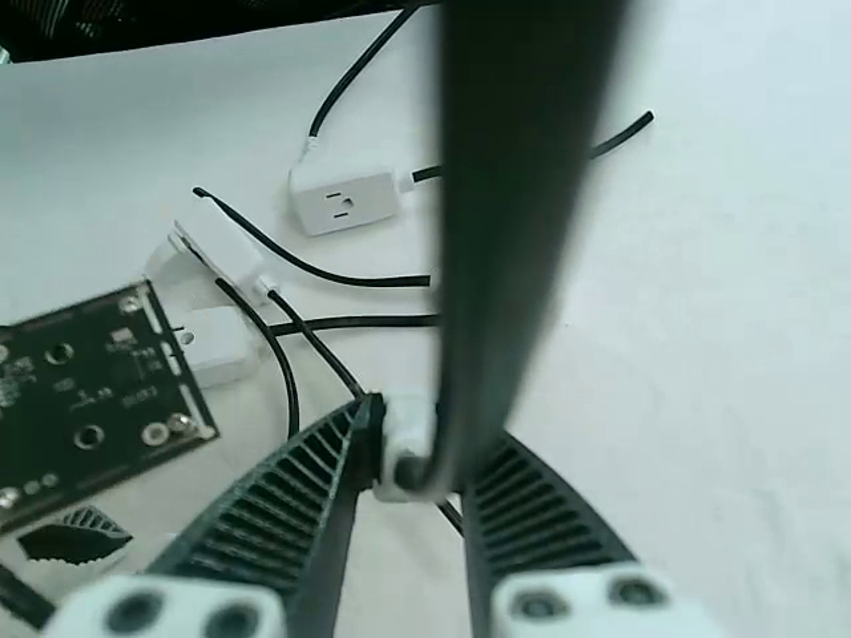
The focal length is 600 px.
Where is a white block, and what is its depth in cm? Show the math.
Position in the image: (214, 334)
Edges: (206, 308), (237, 379)
Span in the image = sqrt((237 - 206)^2 + (379 - 308)^2) = 77 px
Real span ≈ 3.2 cm
Depth = focal length * real span / span in the image = 600 * 3.2 / 77 = 24.9 cm
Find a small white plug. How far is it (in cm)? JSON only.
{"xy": [400, 445], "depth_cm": 11.9}
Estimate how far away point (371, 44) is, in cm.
34.4
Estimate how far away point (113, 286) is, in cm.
28.9
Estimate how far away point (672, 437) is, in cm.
22.6
